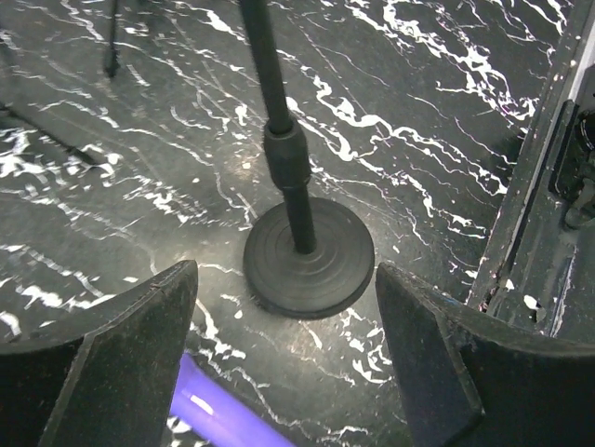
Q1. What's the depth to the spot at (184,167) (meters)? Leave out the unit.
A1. 0.333

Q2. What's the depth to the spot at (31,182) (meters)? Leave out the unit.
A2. 0.304

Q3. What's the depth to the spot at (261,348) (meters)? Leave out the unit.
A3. 0.315

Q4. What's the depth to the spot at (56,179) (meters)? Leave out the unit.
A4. 0.308

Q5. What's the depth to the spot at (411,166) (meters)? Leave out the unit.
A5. 0.381

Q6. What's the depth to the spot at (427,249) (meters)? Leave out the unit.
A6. 0.367

